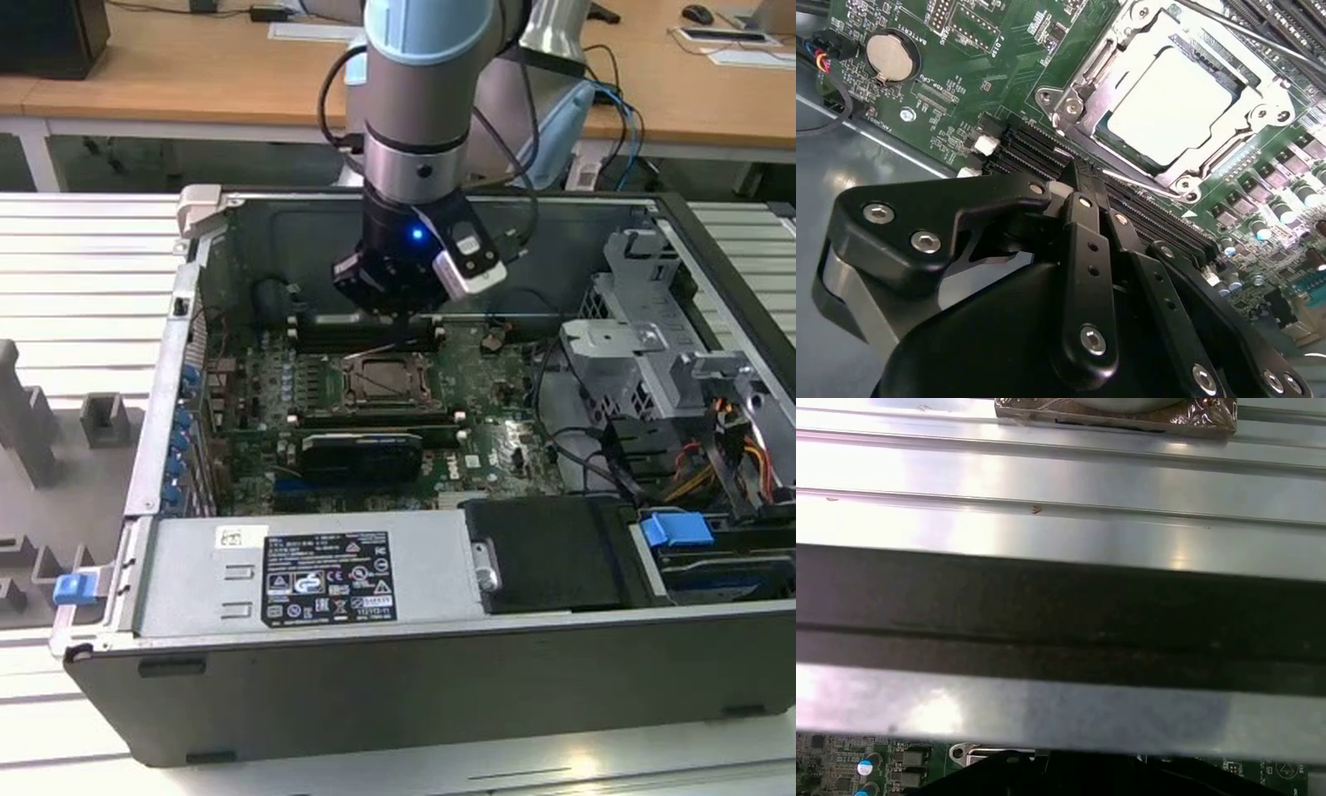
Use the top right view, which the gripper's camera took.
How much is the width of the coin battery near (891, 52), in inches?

0.9 inches

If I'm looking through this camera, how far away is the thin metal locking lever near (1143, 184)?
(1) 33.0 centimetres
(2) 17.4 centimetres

(2) 17.4 centimetres

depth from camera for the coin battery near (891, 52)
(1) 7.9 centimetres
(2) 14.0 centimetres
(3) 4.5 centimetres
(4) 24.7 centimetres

(2) 14.0 centimetres

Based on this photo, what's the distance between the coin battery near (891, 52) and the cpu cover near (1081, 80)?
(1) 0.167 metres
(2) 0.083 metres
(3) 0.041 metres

(2) 0.083 metres

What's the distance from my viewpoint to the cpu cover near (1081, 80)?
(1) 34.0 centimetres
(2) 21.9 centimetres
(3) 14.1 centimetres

(3) 14.1 centimetres

